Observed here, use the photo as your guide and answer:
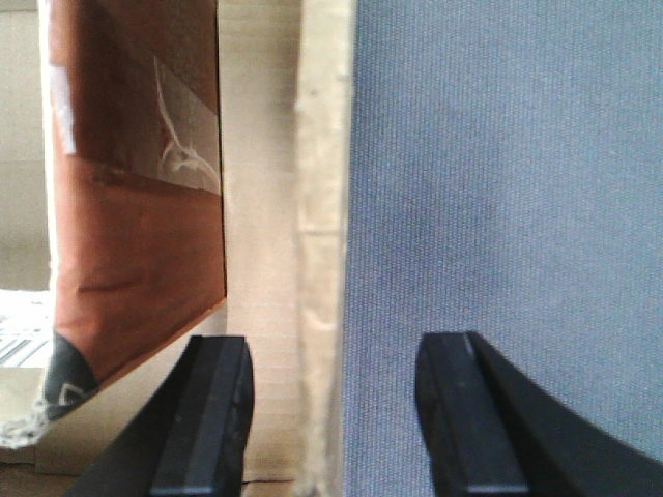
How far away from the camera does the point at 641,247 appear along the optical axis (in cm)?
26.4

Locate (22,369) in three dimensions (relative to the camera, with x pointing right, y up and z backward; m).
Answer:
(-0.076, -0.034, -0.124)

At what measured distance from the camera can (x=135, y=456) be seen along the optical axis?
0.075 m

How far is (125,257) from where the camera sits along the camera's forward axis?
113 mm

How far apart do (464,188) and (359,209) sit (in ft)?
0.181

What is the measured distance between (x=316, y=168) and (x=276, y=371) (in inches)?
7.97

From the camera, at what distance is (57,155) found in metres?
0.092

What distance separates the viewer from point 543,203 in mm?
265

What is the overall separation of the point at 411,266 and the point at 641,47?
16.1 centimetres

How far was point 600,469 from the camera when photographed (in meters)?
0.063

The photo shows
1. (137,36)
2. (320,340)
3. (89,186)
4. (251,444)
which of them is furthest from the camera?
(251,444)

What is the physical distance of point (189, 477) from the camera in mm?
69

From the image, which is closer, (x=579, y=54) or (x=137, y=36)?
(x=137, y=36)

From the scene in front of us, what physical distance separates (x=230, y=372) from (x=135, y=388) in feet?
0.619

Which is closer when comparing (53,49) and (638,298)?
(53,49)

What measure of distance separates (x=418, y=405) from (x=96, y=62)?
0.312 ft

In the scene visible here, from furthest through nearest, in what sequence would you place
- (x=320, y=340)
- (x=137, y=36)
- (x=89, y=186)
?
(x=137, y=36), (x=89, y=186), (x=320, y=340)

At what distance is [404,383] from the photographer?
0.268 metres

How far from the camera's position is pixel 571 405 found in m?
0.267

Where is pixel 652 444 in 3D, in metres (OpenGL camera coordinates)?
(0.167, -0.113, -0.269)

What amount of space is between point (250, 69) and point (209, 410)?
207 millimetres

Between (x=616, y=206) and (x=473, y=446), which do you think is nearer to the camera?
(x=473, y=446)

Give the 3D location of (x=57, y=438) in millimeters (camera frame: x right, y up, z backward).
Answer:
(-138, -104, -255)
